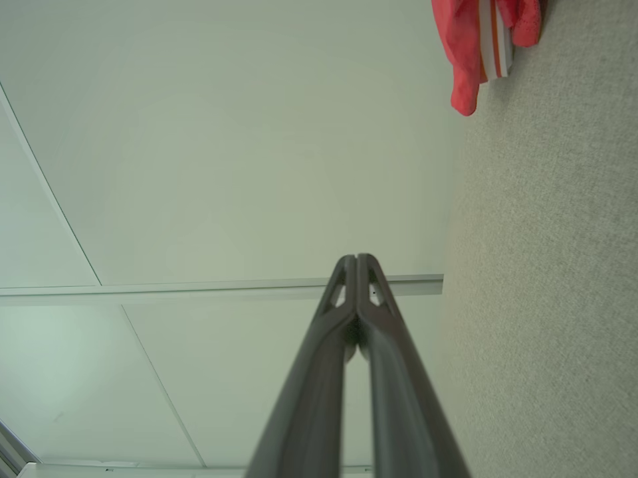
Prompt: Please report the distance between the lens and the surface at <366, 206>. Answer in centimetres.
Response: 56.6cm.

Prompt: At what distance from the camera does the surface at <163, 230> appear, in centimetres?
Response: 56.5cm.

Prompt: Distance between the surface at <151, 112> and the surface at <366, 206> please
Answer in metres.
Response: 0.360m.

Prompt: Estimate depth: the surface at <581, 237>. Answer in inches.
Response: 5.8in.

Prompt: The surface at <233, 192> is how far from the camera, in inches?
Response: 21.4in.

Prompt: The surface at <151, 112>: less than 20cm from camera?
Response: No.

